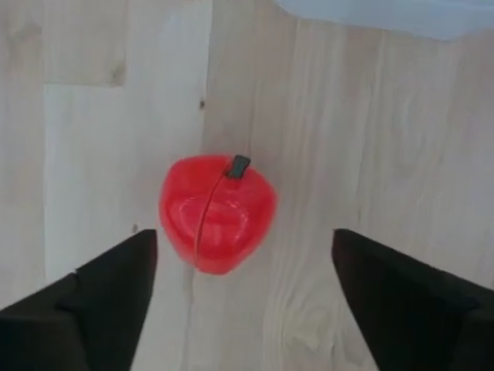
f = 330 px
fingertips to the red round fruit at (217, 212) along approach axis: 1.7 in.
